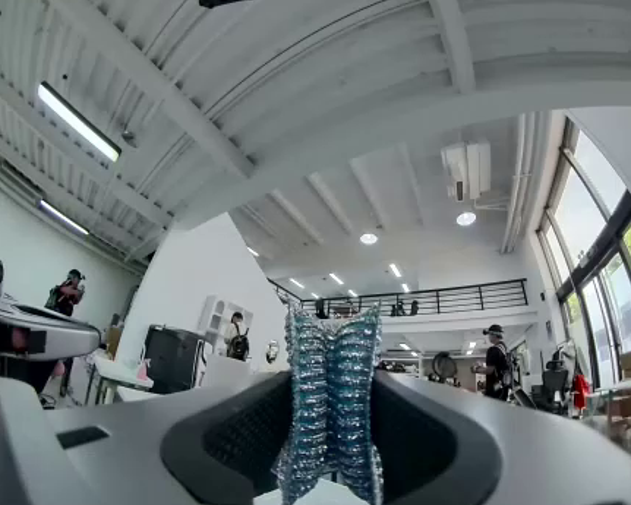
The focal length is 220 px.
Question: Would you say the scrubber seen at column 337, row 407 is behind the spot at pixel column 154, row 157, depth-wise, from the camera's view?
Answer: No.

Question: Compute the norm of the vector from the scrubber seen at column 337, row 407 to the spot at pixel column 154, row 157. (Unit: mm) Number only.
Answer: 2893

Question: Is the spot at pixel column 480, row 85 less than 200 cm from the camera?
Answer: Yes.

